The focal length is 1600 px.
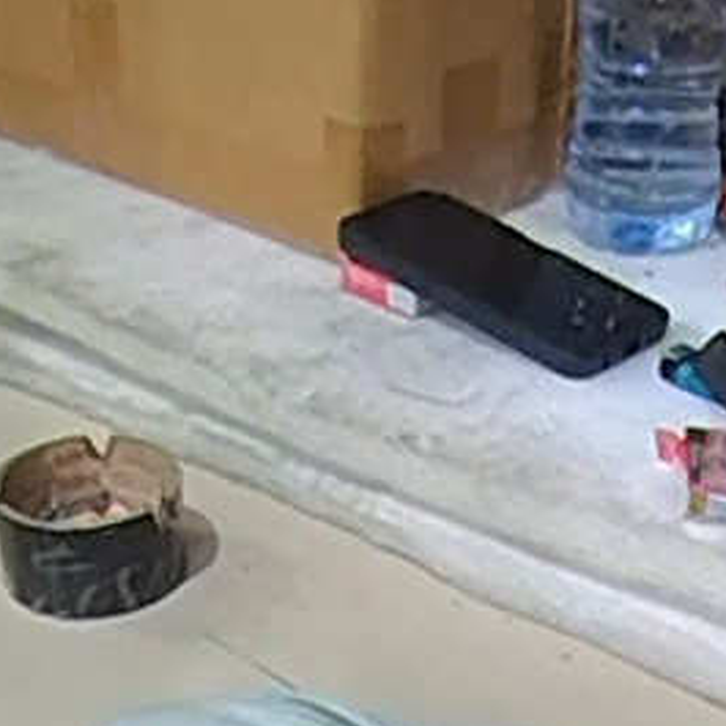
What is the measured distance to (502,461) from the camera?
69.1cm

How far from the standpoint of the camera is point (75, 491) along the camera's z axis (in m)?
0.740

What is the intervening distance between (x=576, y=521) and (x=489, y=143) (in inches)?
12.35

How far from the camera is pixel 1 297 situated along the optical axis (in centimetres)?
85.3

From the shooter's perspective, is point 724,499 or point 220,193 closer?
point 724,499

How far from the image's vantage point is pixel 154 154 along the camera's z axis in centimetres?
91.2

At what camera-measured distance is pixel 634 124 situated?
889mm

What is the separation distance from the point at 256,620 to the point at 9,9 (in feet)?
1.553

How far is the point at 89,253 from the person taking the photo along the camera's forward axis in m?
0.864

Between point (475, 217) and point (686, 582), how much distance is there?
323 millimetres

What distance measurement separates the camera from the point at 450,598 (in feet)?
2.321

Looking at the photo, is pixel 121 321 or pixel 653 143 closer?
pixel 121 321

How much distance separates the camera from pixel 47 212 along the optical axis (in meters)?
0.917

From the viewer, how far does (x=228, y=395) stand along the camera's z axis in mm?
771

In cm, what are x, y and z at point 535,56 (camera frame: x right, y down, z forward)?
(9.7, -17.2, 91.2)

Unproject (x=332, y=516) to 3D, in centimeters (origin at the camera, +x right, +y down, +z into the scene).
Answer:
(-1.4, 7.3, 75.8)

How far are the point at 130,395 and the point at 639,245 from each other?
0.961 feet

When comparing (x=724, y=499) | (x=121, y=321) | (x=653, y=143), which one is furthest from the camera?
(x=653, y=143)

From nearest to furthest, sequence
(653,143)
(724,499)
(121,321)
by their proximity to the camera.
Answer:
1. (724,499)
2. (121,321)
3. (653,143)

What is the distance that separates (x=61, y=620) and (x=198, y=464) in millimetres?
139

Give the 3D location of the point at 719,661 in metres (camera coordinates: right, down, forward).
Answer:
(0.142, 0.119, 0.628)

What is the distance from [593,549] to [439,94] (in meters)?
0.308
